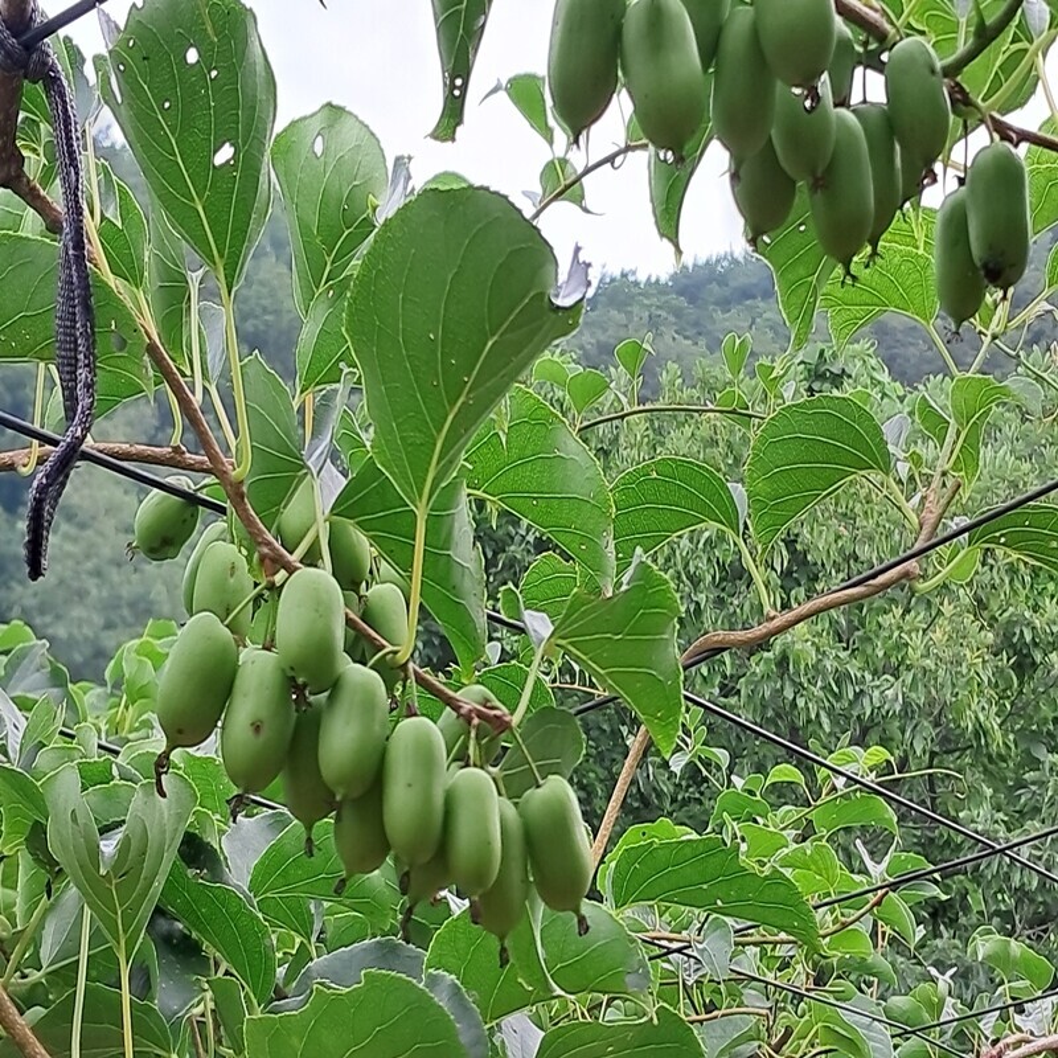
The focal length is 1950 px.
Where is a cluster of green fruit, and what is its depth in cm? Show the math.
Position in the image: (349, 724)
Edge pixels: (139, 525), (583, 926)
Size in pixels = √((583 − 139)² + (926 − 525)²) = 598 px
Physical size ≈ 12.7 cm
Distance = focal length × physical size ÷ size in pixels = 1950 × 12.7 ÷ 598 = 41.4 cm
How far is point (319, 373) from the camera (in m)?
0.528
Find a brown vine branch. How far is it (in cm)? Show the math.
Position in the image: (619, 794)
Edge pixels: (593, 865), (644, 728)
Size in pixels = √((644 − 593)² + (865 − 728)²) = 146 px
Physical size ≈ 4.8 cm
Distance = focal length × physical size ÷ size in pixels = 1950 × 4.8 ÷ 146 = 64.1 cm
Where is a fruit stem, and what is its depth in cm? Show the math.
Position in the image: (414, 587)
Edge pixels: (405, 664), (422, 505)
Size in pixels = √((422 − 405)² + (664 − 505)²) = 160 px
Physical size ≈ 3.6 cm
Distance = focal length × physical size ÷ size in pixels = 1950 × 3.6 ÷ 160 = 43.9 cm
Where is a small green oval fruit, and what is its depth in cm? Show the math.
Position in the image: (844, 195)
Edge pixels: (847, 273), (849, 113)
Size in pixels = √((849 − 847)² + (273 − 113)²) = 160 px
Physical size ≈ 3.5 cm
Distance = focal length × physical size ÷ size in pixels = 1950 × 3.5 ÷ 160 = 42.7 cm
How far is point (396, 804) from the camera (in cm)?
40.3
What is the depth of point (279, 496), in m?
0.476
